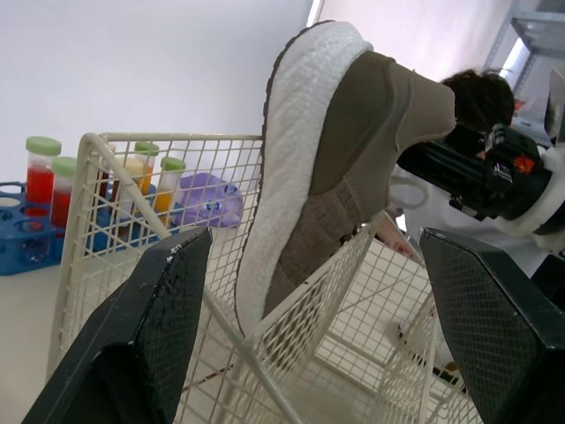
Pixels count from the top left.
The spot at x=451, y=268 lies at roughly 8cm from the camera.
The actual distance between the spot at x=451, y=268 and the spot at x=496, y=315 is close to 2cm.
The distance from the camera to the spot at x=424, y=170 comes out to 22cm.
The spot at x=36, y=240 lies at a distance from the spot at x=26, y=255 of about 2cm.
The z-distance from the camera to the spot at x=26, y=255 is 36cm.
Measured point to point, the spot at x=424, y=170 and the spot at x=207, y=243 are 17cm apart.
